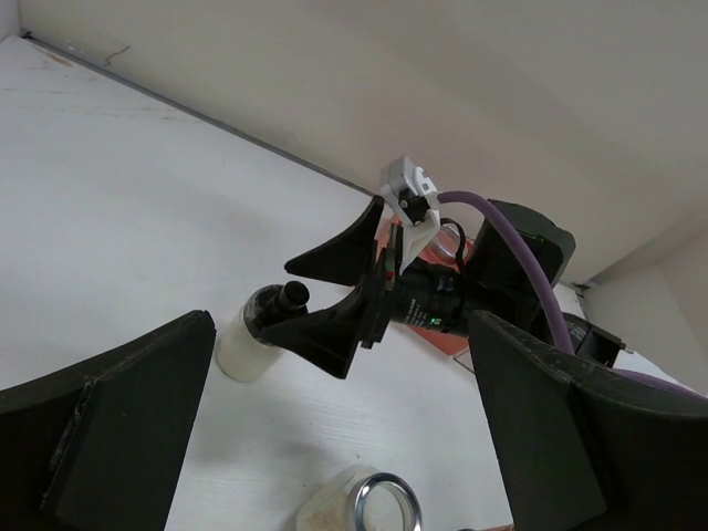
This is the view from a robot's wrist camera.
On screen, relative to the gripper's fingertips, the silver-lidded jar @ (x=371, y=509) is lower.
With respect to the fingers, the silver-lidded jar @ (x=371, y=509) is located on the right.
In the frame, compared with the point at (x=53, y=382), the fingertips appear higher.
